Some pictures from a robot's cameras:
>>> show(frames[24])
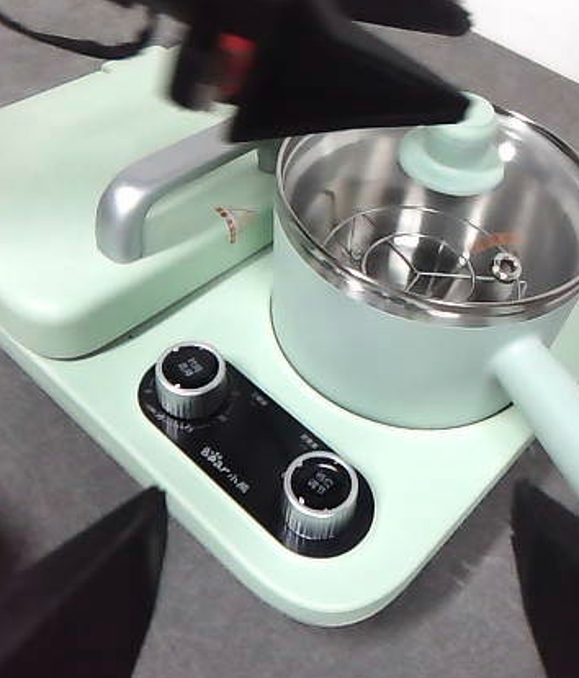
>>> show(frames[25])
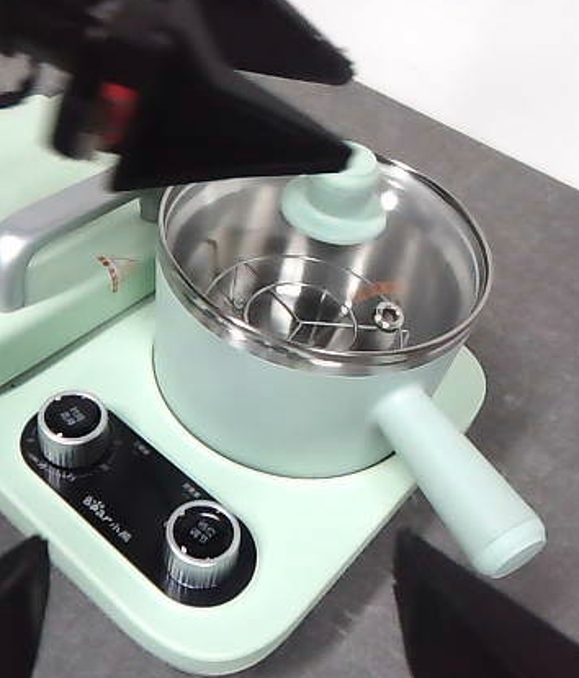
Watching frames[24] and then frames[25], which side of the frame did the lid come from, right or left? right
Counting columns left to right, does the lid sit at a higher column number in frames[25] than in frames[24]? no
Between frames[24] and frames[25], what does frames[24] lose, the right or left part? right
